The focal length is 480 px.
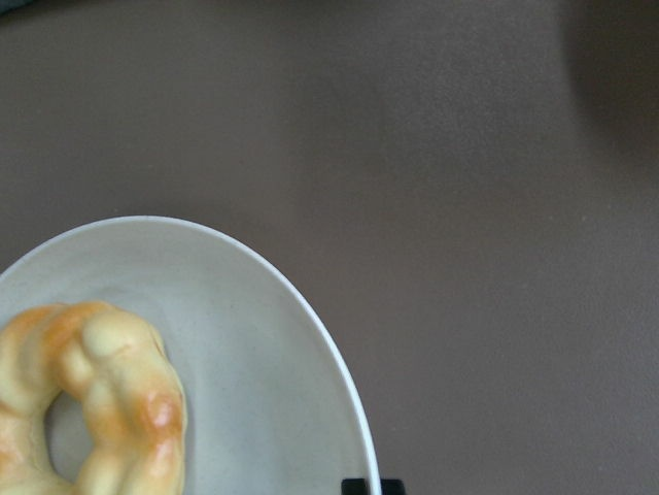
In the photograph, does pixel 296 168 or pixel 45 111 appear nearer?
pixel 296 168

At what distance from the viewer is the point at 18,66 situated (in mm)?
235

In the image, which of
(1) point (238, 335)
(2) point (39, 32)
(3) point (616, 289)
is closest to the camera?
(3) point (616, 289)

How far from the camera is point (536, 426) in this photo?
0.16m

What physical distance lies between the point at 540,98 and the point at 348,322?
0.11 meters

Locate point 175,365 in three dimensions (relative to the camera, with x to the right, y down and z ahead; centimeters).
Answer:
(-6.1, 4.7, 18.7)

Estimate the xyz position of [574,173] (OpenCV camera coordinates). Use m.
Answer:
(0.086, -0.026, 0.169)

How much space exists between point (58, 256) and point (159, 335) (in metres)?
0.05

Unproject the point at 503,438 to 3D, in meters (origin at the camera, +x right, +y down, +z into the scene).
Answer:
(0.058, 0.065, 0.159)

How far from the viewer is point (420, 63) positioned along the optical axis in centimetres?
18.8

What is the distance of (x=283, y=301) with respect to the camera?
0.560 ft

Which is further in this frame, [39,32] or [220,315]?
[39,32]

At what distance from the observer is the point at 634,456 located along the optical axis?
15.0 centimetres

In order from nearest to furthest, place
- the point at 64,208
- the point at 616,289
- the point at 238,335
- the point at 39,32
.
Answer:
the point at 616,289, the point at 238,335, the point at 64,208, the point at 39,32

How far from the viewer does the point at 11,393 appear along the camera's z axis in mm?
178

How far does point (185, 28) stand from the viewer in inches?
8.50

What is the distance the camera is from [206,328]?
0.19m

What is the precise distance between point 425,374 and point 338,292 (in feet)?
0.14

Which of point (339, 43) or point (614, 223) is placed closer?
point (614, 223)

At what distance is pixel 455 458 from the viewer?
16.1 cm

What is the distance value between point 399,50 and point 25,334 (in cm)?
18.0

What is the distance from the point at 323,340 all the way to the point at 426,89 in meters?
0.10

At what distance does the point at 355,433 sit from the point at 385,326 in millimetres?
39
